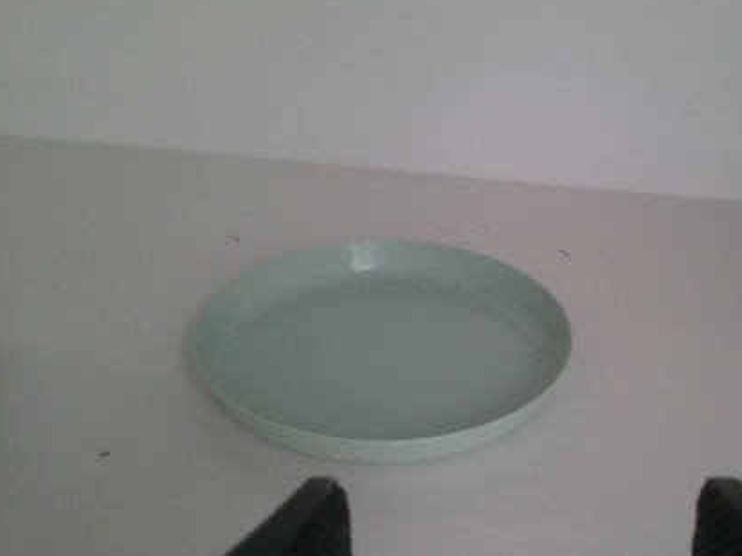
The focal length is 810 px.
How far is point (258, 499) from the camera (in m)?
0.321
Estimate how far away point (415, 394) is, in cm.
38.4
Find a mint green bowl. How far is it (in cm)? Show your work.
Location: (382, 348)
Opposite edges: (193, 351), (568, 351)
Apparent size = 568 − 193 = 375 px
True size ≈ 18.0 cm
Distance from the camera = focal length × true size / apparent size = 810 × 18.0 / 375 = 38.9 cm
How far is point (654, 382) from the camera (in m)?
0.406
